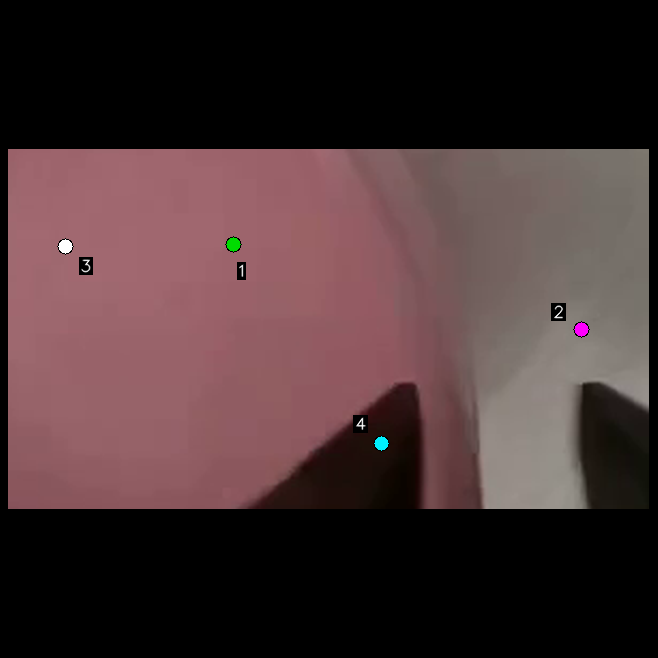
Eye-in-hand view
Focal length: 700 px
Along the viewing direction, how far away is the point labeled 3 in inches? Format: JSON {"value_in": 6.2}
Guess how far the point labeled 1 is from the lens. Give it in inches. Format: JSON {"value_in": 5.6}
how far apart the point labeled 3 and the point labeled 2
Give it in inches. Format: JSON {"value_in": 4.3}
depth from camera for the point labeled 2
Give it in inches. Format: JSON {"value_in": 4.5}
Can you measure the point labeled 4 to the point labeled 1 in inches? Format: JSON {"value_in": 2.8}
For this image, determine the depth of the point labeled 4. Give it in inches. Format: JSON {"value_in": 3.3}
